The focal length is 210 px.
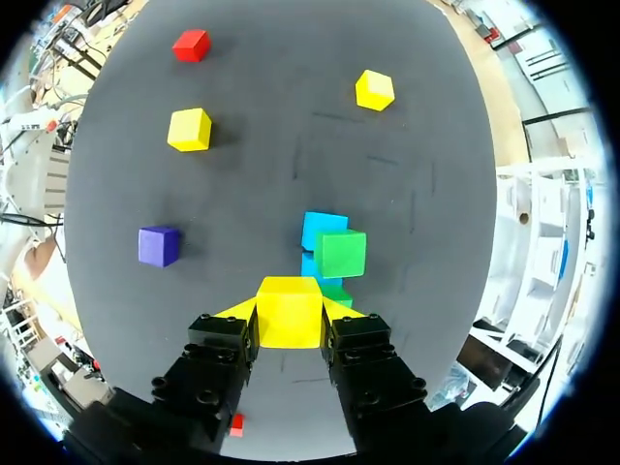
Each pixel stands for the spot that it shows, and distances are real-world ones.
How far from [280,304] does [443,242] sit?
0.216 metres

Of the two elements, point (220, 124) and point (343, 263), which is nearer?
point (343, 263)

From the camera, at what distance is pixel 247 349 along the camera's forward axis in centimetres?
6.9

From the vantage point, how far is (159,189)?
166 mm

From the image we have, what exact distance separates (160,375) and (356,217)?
33.2 cm

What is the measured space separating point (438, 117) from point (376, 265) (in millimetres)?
204

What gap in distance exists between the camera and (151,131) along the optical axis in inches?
6.26

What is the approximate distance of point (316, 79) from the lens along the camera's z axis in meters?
0.171

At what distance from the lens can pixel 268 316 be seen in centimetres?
8.4

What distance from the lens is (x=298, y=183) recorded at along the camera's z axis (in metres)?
0.179

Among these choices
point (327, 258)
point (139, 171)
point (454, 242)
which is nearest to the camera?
point (327, 258)

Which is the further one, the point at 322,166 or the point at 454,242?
the point at 454,242

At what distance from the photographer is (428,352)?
8.48 inches

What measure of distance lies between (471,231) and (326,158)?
0.222 metres

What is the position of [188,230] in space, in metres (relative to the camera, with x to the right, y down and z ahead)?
(-0.101, 0.004, 0.173)

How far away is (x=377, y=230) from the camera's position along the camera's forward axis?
18.9 centimetres

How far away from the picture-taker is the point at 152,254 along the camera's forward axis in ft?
0.465

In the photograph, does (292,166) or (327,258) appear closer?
(327,258)

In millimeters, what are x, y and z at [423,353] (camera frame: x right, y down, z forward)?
(186, 187, 214)

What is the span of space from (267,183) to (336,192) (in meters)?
0.062

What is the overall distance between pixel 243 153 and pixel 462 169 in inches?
10.46

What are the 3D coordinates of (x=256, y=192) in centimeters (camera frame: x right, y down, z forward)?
(-3.6, -2.9, 17.6)

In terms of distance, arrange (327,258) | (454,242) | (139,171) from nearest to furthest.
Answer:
(327,258) → (139,171) → (454,242)
